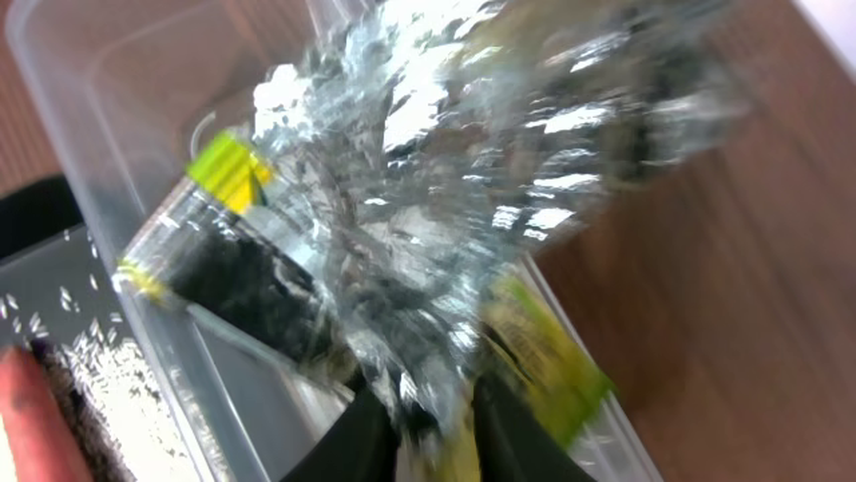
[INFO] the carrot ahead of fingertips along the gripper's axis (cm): 7.1
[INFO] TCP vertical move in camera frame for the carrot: down
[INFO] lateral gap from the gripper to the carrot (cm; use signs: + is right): -18.6
